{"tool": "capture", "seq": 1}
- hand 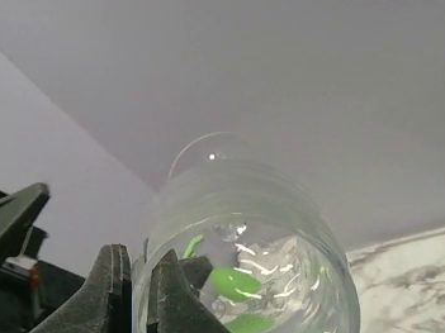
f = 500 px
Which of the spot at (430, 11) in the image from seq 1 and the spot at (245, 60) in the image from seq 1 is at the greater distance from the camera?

The spot at (245, 60) in the image from seq 1

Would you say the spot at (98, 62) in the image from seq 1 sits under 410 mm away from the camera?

No

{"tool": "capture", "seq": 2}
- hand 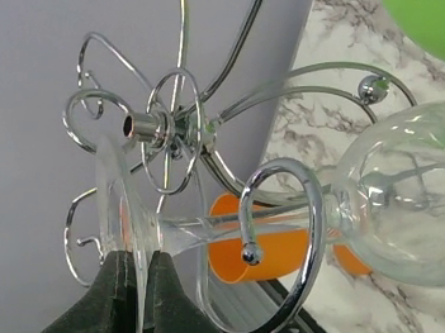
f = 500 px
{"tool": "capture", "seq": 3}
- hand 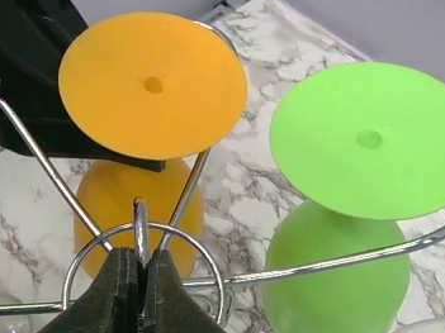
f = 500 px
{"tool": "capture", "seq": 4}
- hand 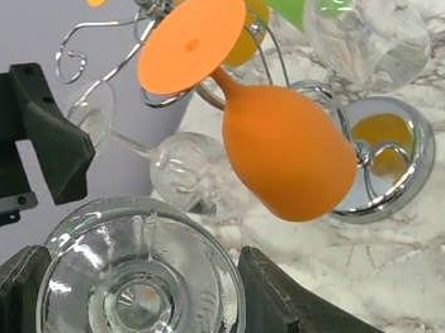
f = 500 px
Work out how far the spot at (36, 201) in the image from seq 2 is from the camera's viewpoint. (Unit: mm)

Approximately 632 mm

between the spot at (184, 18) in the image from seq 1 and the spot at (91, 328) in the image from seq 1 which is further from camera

The spot at (184, 18) in the image from seq 1

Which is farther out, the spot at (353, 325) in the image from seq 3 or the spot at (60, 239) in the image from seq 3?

The spot at (60, 239) in the image from seq 3

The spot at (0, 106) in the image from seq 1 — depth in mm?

Approximately 901 mm

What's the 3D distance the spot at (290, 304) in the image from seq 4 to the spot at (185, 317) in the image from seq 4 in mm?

Approximately 40 mm

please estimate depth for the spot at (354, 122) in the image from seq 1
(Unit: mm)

Approximately 730 mm

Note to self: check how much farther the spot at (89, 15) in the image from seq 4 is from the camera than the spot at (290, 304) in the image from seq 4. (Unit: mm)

Approximately 681 mm

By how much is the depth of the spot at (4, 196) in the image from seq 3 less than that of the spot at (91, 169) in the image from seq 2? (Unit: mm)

91 mm

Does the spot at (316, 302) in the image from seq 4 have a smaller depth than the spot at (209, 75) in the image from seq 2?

Yes

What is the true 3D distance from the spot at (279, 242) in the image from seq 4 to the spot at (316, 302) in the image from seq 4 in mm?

Approximately 537 mm

